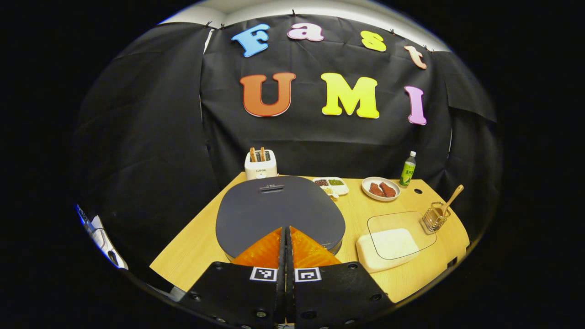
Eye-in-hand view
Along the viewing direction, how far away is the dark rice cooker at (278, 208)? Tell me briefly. Maybe 21.3cm.
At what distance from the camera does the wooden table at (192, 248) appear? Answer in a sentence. It's about 27.2cm away.
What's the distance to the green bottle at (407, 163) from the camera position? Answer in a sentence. That's 52.9cm.
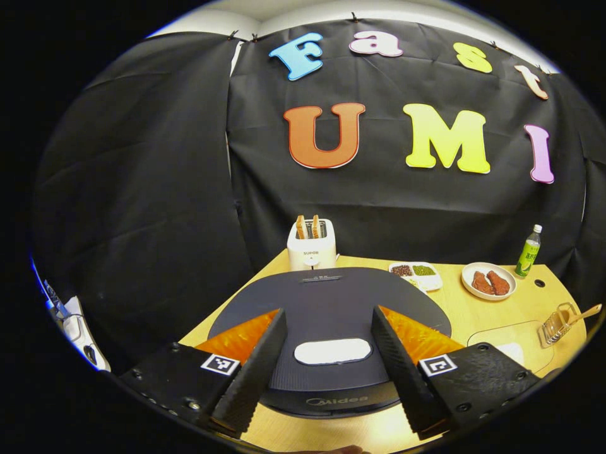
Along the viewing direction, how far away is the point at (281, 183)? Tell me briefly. Maybe 77.8cm.
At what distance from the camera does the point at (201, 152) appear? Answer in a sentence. It's about 71.6cm away.
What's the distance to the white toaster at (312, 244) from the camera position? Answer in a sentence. That's 48.8cm.
